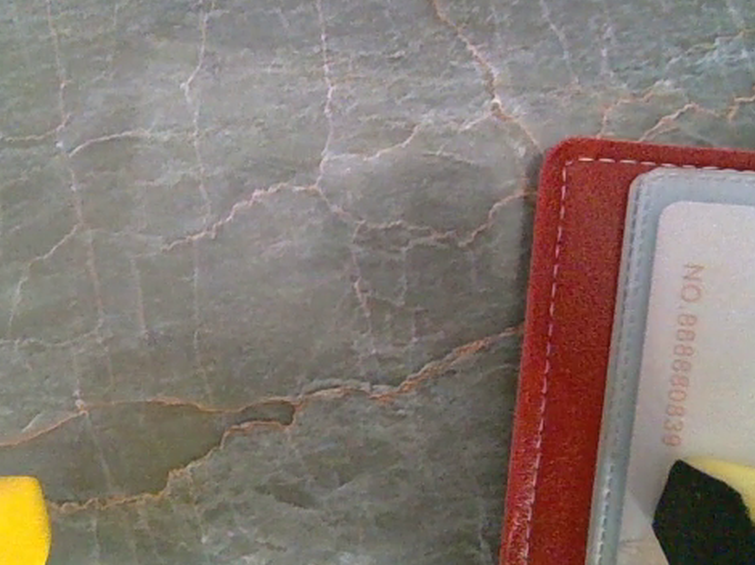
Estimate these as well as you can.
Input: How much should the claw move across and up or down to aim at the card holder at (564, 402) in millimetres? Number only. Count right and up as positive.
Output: [+33, +9]
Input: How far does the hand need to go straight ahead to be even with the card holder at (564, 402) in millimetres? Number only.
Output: 10
